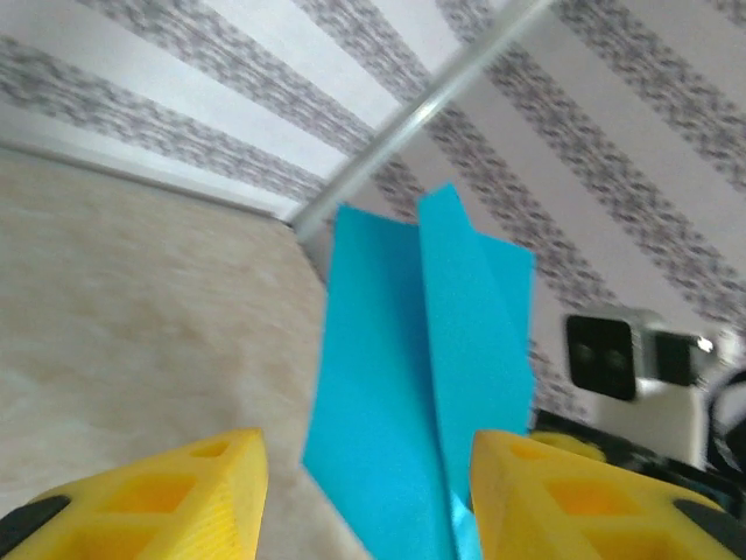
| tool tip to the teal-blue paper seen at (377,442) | 8.3 cm |
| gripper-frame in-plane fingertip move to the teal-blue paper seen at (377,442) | 0.3 cm to the right; 5.7 cm down |
